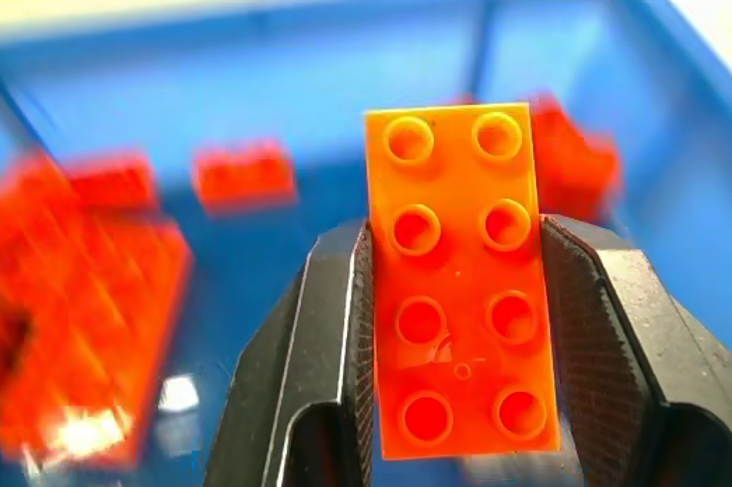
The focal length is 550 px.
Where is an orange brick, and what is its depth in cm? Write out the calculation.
Location: (463, 358)
Edges: (449, 106), (471, 453)
Span in the image = sqrt((471 - 449)**2 + (453 - 106)**2) = 348 px
True span ~ 6.0 cm
Distance = focal length * true span / span in the image = 550 * 6.0 / 348 = 9.5 cm
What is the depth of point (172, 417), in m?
0.14
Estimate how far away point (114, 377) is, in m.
0.14
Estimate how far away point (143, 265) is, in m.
0.16
